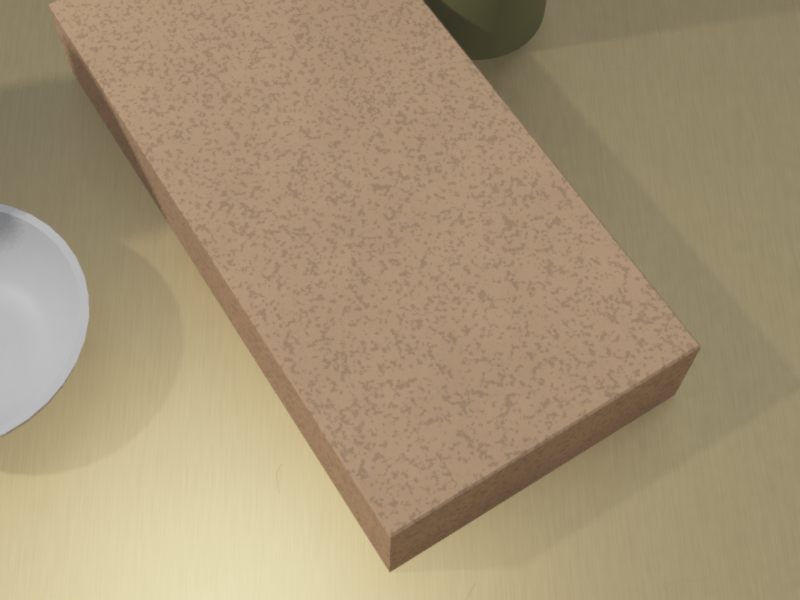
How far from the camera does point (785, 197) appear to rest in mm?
503

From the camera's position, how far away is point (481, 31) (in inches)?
20.21

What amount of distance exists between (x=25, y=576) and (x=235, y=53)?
20.0 centimetres

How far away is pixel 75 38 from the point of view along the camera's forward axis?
47.7 centimetres

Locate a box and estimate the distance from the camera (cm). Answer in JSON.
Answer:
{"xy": [382, 245], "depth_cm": 44.0}

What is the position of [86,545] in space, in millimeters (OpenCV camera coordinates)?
(-107, 84, 438)

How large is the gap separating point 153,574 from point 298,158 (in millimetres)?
152

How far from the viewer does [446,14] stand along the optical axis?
0.509 m

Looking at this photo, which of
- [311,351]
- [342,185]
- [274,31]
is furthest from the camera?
[274,31]

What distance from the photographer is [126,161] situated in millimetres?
506

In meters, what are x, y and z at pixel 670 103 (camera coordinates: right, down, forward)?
(0.110, -0.080, 0.522)

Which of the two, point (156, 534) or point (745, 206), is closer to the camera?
point (156, 534)

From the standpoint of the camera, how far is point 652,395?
0.444 metres

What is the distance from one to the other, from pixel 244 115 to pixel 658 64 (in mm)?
179

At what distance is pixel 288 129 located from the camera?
46.1cm

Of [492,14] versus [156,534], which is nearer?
[156,534]

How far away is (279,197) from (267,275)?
31 millimetres

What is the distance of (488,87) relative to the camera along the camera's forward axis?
0.470 meters
